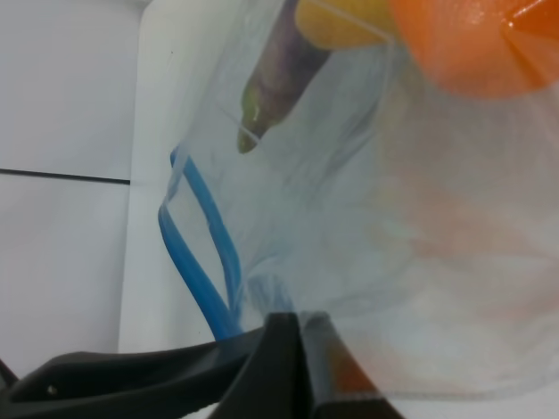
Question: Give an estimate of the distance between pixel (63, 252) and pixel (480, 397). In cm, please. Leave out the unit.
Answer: 66.3

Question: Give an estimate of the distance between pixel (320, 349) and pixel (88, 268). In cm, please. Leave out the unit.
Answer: 74.2

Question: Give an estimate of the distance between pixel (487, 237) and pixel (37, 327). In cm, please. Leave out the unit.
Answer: 68.2

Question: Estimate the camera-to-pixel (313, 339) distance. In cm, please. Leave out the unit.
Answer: 10.1

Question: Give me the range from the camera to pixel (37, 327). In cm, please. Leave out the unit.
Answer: 74.7

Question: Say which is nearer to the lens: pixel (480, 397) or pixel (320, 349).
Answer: pixel (320, 349)

